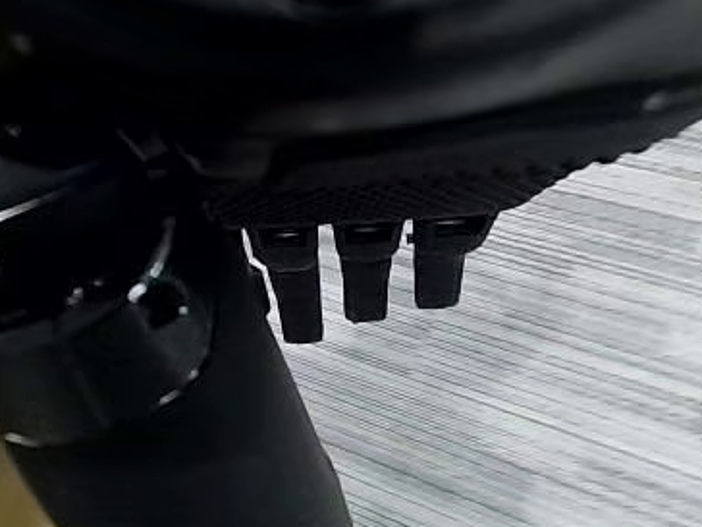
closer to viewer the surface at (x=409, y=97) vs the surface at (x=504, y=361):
the surface at (x=409, y=97)
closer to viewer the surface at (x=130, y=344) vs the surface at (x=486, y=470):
the surface at (x=130, y=344)
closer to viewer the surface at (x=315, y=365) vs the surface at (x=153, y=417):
the surface at (x=153, y=417)
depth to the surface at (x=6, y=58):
4.9 cm
